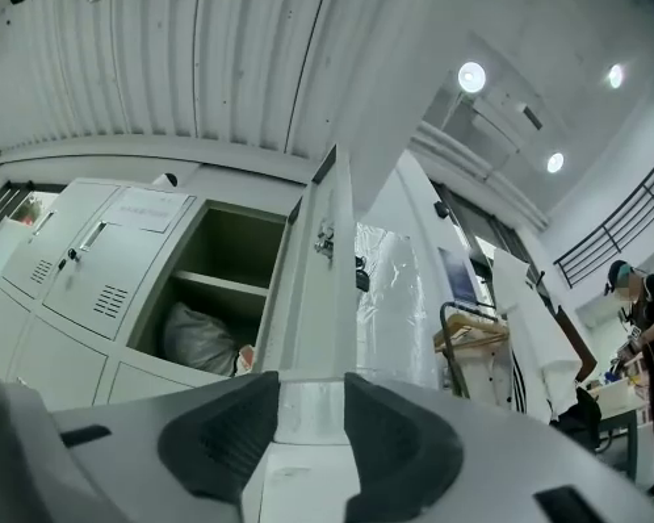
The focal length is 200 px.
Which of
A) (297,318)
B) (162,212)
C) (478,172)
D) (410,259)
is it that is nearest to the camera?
(297,318)

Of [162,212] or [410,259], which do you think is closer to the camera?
[162,212]

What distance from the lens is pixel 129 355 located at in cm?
23.1

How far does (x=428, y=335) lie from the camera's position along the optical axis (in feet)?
1.812

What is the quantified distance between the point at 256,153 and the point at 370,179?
884 millimetres

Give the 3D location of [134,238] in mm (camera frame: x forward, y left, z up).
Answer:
(358, 466, 65)

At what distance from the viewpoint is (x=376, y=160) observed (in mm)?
1241

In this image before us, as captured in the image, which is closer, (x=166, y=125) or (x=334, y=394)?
(x=334, y=394)

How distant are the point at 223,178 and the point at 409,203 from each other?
5.455 feet

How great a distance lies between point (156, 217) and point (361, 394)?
0.596 m

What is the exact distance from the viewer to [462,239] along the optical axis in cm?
240.9

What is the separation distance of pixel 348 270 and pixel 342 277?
1.2cm

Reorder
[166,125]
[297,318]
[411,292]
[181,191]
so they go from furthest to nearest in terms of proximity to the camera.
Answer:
1. [166,125]
2. [411,292]
3. [181,191]
4. [297,318]

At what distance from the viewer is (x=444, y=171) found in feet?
10.983

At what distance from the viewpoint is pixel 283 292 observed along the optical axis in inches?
15.00

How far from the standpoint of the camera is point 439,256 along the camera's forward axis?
150.8cm

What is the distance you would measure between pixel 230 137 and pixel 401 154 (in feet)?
4.160

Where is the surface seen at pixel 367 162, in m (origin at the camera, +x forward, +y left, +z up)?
(1.253, -0.272, 0.658)

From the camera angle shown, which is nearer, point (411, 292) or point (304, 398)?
point (304, 398)

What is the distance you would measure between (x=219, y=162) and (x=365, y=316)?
150.9cm

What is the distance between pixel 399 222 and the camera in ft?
5.268

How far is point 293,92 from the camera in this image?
43.52 inches

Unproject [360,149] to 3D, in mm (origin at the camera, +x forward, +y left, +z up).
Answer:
(1257, -235, 758)
